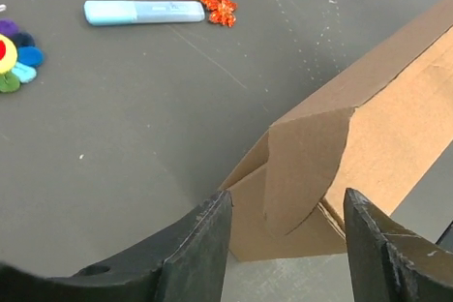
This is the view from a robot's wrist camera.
**Quick one: depth of the blue marker located at (x=101, y=12)?
a. 12.4 centimetres
b. 36.3 centimetres
c. 21.2 centimetres
d. 62.1 centimetres**
b

**Quick one: depth of the cardboard located at (x=370, y=133)?
a. 42.4 centimetres
b. 20.7 centimetres**
b

**Quick one: depth of the plush flower located at (x=6, y=57)?
a. 31.6 centimetres
b. 59.7 centimetres**
a

**Is the gripper's aim off the cardboard located at (x=370, y=133) by no more than 2 centimetres?
a. Yes
b. No**
b

**Need to know: does aligning with the blue marker located at (x=101, y=12) require a leftward move of the jaws?
a. No
b. Yes**
b

